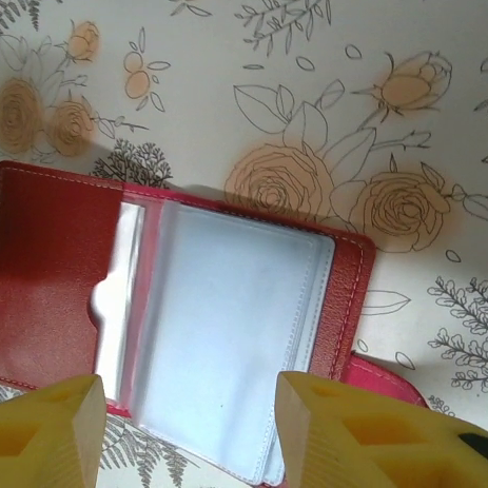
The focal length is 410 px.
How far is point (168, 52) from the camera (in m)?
0.168
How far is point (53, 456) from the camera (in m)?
0.061
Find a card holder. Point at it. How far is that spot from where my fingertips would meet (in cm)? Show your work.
Where the fingertips would meet: at (190, 391), depth ~ 9.3 cm
Card holder: at (247, 295), depth ~ 15.3 cm
Ahead = object depth - fingertip depth = 15.3 - 9.3 = 6.0 cm
Right of the fingertips ~ 2.2 cm
Down from the fingertips ~ -1.3 cm
Straight-line distance = sqrt(ahead**2 + right**2 + down**2) = sqrt(6.0**2 + 2.2**2 + (-1.3)**2) = 6.5 cm
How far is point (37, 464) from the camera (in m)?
0.057
